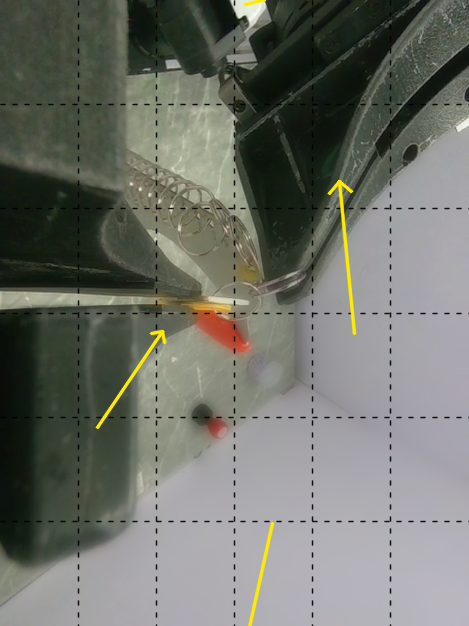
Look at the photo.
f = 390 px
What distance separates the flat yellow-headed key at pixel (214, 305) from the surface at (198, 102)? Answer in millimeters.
499 mm.
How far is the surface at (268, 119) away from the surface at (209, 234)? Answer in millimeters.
59 mm.
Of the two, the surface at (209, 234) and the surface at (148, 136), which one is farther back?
The surface at (148, 136).
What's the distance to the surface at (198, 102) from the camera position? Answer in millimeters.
536 mm.
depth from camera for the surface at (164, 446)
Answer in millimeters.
755 mm.
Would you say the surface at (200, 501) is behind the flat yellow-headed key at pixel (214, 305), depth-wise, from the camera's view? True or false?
True.
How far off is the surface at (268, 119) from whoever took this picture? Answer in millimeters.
167 mm.
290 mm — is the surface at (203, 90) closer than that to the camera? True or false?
False.
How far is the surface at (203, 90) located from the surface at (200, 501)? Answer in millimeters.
729 mm.
